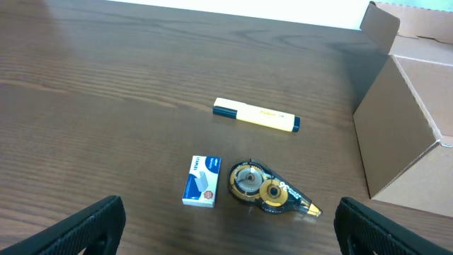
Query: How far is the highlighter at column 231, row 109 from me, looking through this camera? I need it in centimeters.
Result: Around 30.8 cm
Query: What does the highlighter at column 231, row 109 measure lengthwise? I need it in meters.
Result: Around 0.117 m
